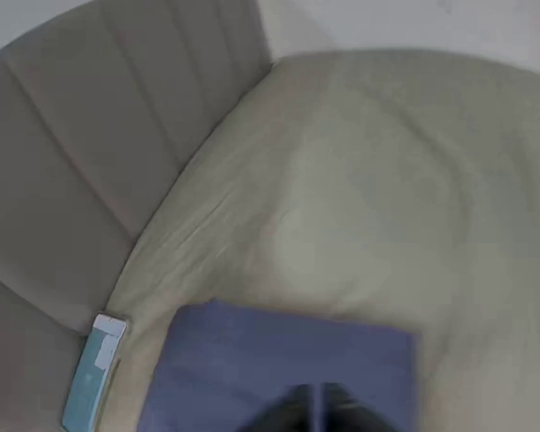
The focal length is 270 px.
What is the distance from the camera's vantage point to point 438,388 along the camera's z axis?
157mm

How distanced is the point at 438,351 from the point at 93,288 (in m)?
0.429

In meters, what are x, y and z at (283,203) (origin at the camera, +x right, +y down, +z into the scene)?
(0.017, -0.016, 0.350)

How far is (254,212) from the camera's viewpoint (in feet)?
1.164

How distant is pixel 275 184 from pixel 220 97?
0.380 metres

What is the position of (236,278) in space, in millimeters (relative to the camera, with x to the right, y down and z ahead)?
(-38, 67, 292)

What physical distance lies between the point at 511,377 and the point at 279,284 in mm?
245

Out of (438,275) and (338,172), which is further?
(338,172)

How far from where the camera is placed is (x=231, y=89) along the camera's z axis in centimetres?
67.7

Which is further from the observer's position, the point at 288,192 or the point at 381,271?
the point at 288,192

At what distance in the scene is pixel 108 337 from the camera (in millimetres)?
288

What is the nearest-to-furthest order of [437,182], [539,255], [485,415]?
[485,415], [539,255], [437,182]

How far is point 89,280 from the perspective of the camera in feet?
1.078

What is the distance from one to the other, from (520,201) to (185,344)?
0.429 metres

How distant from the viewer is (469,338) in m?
0.174

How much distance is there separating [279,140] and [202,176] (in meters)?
0.141

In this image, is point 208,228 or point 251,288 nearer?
point 251,288

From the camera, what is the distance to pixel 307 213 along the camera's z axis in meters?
0.326

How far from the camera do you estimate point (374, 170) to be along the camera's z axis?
347 mm

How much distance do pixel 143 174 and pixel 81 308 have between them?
231 millimetres

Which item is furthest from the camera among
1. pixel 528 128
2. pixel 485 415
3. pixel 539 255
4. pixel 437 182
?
pixel 528 128

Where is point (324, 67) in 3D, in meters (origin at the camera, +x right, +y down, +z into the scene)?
(0.137, -0.434, 0.707)

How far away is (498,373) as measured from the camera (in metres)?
0.143
